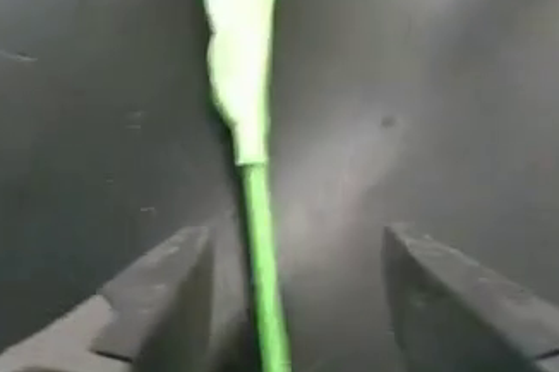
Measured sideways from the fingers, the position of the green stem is 10 mm left.
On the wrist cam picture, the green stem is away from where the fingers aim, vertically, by 3 mm up.
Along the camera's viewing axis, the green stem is 141 mm out.
